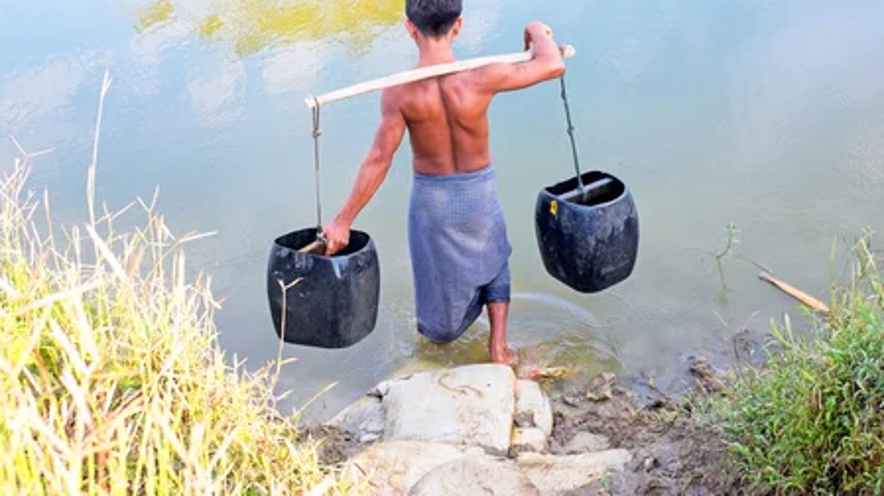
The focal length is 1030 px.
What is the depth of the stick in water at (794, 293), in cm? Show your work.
Edge pixels: (758, 273), (830, 312)
Actual span ≈ 32.9 cm
Span in the image = √((830 - 758)² + (312 - 273)²) = 82 px
Depth = focal length × actual span / span in the image = 1030 × 32.9 / 82 = 413.3 cm
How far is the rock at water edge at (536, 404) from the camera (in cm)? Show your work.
Edge pixels: (517, 379), (549, 435)
Actual span ≈ 22.4 cm
Span in the image = √((549 - 517)² + (435 - 379)²) = 64 px
Depth = focal length × actual span / span in the image = 1030 × 22.4 / 64 = 360.5 cm
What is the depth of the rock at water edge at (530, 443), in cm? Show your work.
Edge pixels: (510, 442), (548, 442)
Actual span ≈ 12.2 cm
Span in the image = 548 - 510 = 38 px
Depth = focal length × actual span / span in the image = 1030 × 12.2 / 38 = 330.7 cm
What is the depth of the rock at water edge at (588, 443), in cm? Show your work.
Edge pixels: (560, 448), (609, 443)
Actual span ≈ 16.2 cm
Span in the image = √((609 - 560)² + (448 - 443)²) = 49 px
Depth = focal length × actual span / span in the image = 1030 × 16.2 / 49 = 340.5 cm
